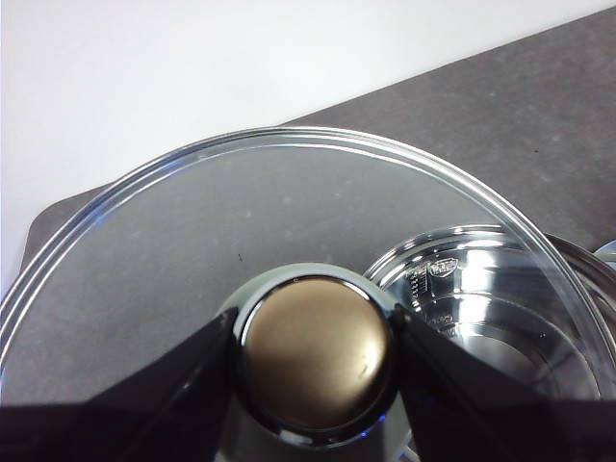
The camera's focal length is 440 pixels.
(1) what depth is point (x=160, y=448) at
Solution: Maybe 80 millimetres.
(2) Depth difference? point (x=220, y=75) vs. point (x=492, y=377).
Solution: by 634 millimetres
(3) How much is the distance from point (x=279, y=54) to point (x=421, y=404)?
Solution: About 714 millimetres apart.
